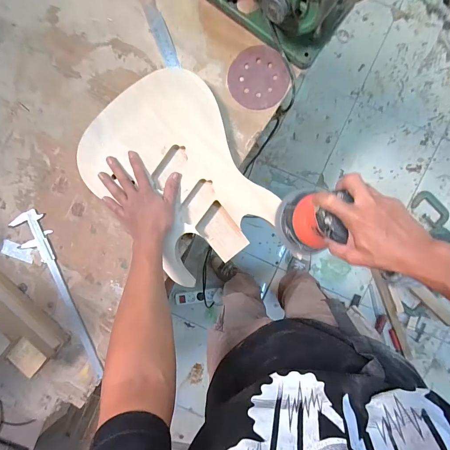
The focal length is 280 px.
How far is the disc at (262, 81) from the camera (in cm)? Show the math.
Opposite edges: (258, 44), (258, 110)
Real size: about 13.2 cm
Size in pixels = 110 - 44 = 66 px
Depth = focal length * real size / size in pixels = 280 * 13.2 / 66 = 56.0 cm
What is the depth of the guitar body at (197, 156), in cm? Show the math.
Opposite edges: (116, 96), (243, 248)
Real size: about 38.0 cm
Size in pixels = sqrt((243 - 116)^2 + (248 - 96)^2) = 198 px
Depth = focal length * real size / size in pixels = 280 * 38.0 / 198 = 53.7 cm
